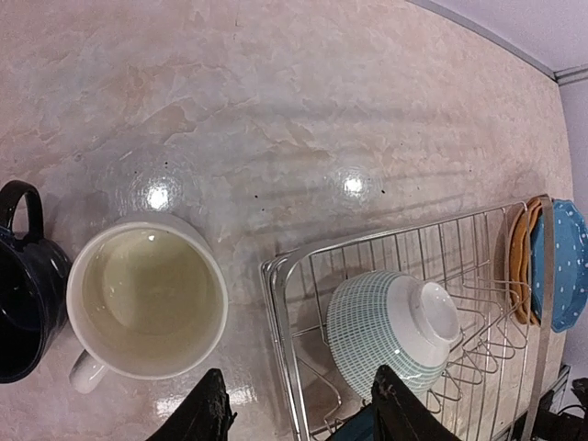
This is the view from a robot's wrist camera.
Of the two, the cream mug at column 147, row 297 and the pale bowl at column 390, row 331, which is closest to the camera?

the pale bowl

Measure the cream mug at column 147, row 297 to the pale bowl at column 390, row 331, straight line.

around 17.9 centimetres

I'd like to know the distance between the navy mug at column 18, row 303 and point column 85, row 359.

around 10.3 centimetres

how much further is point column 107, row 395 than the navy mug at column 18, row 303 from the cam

around 2.8 centimetres

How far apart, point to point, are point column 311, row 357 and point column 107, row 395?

around 18.8 centimetres

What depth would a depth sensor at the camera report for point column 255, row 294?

around 26.5 centimetres

